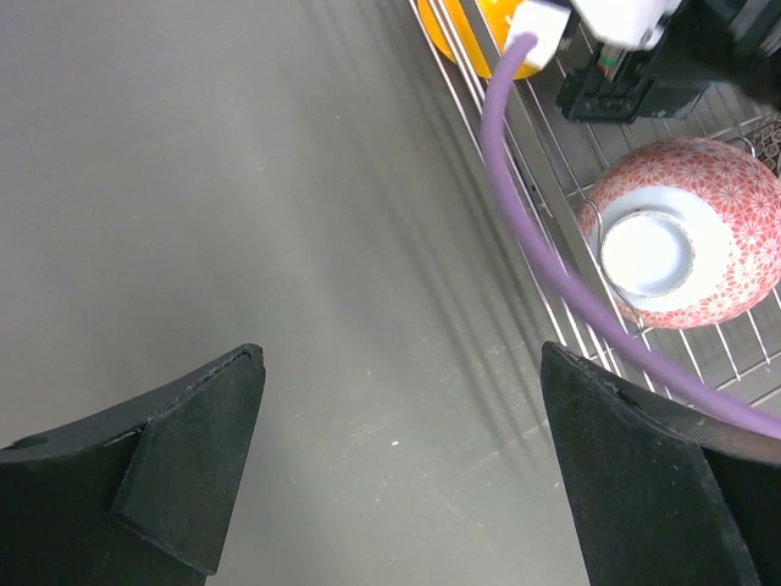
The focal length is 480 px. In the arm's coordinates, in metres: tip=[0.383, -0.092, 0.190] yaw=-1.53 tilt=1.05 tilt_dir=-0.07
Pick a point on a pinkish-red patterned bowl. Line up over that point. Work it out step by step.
Pinkish-red patterned bowl: pixel (691, 232)
Going straight down, the gripper lands at: (356, 366)
Gap right in the picture ~ 0.160 m
Gap up in the picture ~ 0.064 m
Picture right, in the arm's axes = (cos(yaw), sin(yaw)) = (cos(-1.53), sin(-1.53)) = (0.041, -0.999)
Picture up, in the arm's axes = (-sin(yaw), cos(yaw)) = (0.999, 0.041)
Move = gap right * picture right + gap up * picture up = 0.160 * (0.041, -0.999) + 0.064 * (0.999, 0.041) = (0.070, -0.157) m
Target = tip + move = (0.383, -0.092) + (0.070, -0.157) = (0.453, -0.249) m
Distance to move = sqrt(0.070**2 + (-0.157)**2) = 0.172 m
Lined up already (within 0.02 m)? 0.172 >= 0.02, so no
